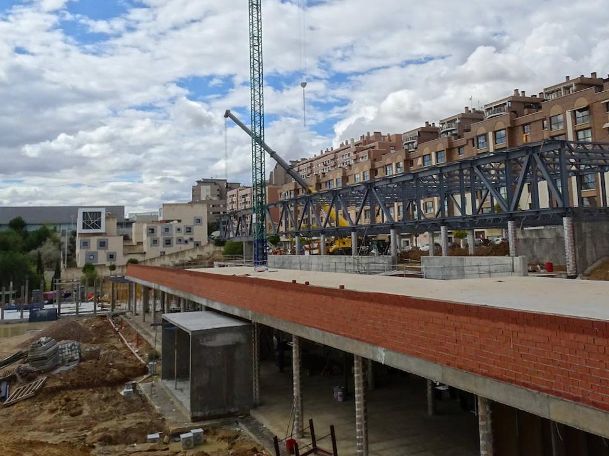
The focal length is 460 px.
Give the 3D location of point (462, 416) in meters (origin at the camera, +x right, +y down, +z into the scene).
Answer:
(5.31, 6.33, 15.20)

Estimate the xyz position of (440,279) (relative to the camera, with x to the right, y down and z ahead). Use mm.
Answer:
(5673, 2159, 18883)

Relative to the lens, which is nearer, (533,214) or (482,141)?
(533,214)

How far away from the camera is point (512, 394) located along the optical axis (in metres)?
6.93

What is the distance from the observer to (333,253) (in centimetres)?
5841

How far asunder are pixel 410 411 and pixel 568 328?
11.2 meters

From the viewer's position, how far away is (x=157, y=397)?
20.7 meters

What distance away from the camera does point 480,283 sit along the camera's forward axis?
49.4ft

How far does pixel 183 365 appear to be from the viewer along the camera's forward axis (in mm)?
22899

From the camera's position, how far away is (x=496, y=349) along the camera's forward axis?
718cm

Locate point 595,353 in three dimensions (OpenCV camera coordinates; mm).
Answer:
(3710, 1606, 5723)

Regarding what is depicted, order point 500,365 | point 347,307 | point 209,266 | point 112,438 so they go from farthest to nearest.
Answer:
point 209,266 > point 112,438 > point 347,307 > point 500,365

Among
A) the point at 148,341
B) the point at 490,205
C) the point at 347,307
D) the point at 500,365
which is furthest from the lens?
the point at 490,205

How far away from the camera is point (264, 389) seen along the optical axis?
2026cm

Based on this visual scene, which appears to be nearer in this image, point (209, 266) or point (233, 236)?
point (209, 266)

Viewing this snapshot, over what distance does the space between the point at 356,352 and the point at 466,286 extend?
17.3 ft

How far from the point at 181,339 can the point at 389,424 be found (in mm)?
11890

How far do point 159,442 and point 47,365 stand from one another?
46.8ft

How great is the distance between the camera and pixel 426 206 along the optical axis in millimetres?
72021

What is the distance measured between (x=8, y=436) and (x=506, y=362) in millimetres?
18468

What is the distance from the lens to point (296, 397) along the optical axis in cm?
1470

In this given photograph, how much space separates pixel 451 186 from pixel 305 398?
33025 millimetres

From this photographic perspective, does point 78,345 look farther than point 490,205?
No
